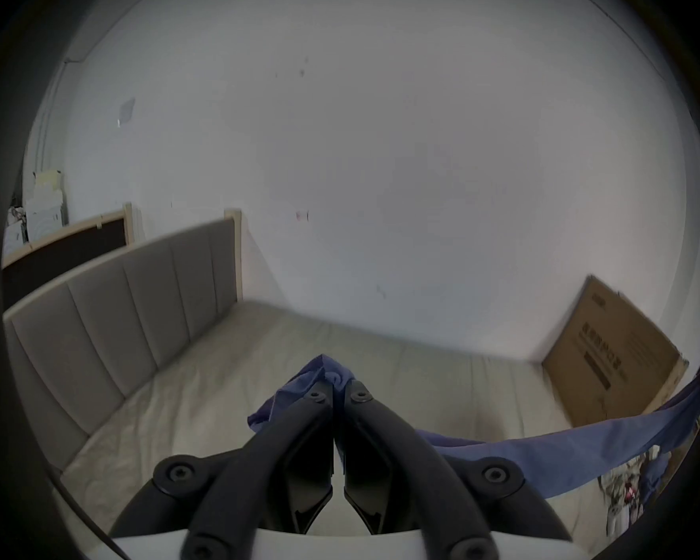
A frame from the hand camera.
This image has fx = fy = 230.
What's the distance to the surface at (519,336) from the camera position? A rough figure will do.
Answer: about 78 centimeters
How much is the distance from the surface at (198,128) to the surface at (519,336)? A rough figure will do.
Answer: about 165 centimeters
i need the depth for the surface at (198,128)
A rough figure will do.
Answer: about 67 centimeters
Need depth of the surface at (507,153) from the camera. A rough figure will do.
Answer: about 54 centimeters
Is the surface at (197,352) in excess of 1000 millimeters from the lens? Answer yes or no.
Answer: no
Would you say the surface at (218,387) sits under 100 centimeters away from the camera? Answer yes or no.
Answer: yes
